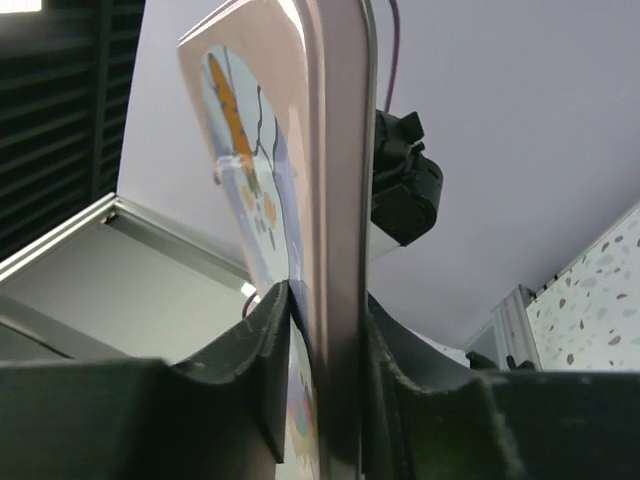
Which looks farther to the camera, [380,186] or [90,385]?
[380,186]

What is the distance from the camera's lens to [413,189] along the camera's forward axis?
1.211 ft

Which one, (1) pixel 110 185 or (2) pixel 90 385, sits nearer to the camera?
(2) pixel 90 385

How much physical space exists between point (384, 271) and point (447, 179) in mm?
257

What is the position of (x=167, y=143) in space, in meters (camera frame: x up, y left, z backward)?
(0.224, 0.351, -0.856)

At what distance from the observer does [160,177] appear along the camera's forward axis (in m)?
0.910

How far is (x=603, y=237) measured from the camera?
2.226 ft

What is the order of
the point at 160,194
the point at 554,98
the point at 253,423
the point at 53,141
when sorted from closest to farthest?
the point at 253,423, the point at 554,98, the point at 160,194, the point at 53,141

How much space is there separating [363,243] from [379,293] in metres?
0.844

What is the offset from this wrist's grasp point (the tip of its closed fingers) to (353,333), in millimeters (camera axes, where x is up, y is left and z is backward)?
(-7, -9, 39)

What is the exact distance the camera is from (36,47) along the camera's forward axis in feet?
8.368

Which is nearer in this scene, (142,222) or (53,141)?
(142,222)

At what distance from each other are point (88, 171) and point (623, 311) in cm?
405.2

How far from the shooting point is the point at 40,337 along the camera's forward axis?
3001 mm

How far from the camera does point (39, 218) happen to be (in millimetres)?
3304

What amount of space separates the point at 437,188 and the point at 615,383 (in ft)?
1.225

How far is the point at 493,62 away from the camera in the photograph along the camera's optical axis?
618 millimetres

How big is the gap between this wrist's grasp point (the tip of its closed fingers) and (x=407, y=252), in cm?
72.3

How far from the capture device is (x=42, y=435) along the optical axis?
3.0 cm

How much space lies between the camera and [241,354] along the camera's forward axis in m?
0.082

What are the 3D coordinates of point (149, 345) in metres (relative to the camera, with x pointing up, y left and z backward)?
(-0.791, 1.419, -3.110)

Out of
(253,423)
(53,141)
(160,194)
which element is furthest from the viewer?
(53,141)

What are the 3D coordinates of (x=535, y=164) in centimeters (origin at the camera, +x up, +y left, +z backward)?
(14.4, -36.7, -69.1)

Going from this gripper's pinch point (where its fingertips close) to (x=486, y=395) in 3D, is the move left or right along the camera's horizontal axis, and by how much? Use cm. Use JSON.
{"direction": "right", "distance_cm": 1.7}

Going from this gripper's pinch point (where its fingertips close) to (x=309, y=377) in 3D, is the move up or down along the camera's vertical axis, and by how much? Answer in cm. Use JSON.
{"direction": "down", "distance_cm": 2.1}

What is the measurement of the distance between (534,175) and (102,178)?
4.052 m

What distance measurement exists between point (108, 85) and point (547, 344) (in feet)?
12.243
